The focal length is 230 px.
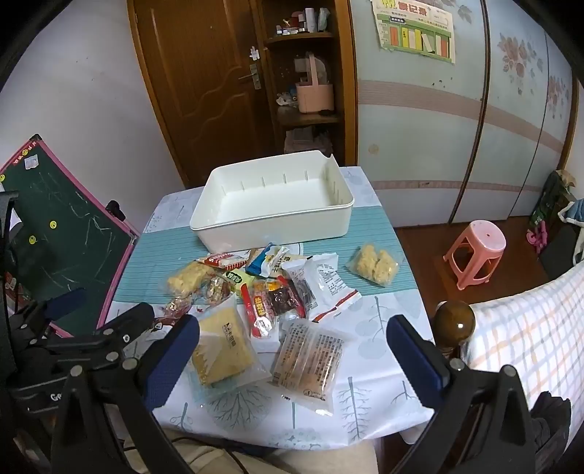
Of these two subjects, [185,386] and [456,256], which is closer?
[185,386]

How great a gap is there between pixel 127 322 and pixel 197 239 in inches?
16.37

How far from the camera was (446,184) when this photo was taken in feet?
3.45

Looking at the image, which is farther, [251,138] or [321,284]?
[251,138]

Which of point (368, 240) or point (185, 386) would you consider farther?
point (368, 240)

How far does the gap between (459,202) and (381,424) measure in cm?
145.5

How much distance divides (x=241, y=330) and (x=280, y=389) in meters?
0.11

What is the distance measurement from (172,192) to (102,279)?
1.16 metres

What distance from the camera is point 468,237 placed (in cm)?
87.6

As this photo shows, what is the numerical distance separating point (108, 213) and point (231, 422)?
852mm

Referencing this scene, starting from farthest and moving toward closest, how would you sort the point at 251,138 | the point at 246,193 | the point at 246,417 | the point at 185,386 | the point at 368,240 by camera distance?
the point at 251,138, the point at 246,193, the point at 368,240, the point at 185,386, the point at 246,417

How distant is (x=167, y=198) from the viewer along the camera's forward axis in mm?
653

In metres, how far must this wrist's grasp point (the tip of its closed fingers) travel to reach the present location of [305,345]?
0.17

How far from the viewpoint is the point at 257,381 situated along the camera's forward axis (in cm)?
28.1

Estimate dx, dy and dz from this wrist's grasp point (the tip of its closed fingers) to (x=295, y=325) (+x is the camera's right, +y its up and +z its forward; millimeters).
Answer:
(3, -68, 172)

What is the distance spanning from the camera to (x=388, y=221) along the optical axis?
1.506 feet

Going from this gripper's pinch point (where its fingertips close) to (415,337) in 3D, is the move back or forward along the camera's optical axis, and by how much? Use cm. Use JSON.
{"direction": "back", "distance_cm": 4.7}

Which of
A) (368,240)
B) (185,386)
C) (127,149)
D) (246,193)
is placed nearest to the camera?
(185,386)

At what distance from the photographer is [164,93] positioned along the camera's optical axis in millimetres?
1109

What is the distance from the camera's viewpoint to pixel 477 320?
0.40 m

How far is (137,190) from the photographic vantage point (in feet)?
3.69

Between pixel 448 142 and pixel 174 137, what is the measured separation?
1.84 metres

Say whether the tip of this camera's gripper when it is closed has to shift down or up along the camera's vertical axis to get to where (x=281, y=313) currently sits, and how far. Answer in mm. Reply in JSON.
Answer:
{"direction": "down", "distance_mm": 58}

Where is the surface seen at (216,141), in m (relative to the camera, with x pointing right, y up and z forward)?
(-0.578, 0.819, 1.467)

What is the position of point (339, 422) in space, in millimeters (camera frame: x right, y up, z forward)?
(61, -228, 227)

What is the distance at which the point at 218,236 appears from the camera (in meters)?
0.41

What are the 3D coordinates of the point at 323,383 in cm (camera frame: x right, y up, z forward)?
(3.8, -16.4, 23.8)
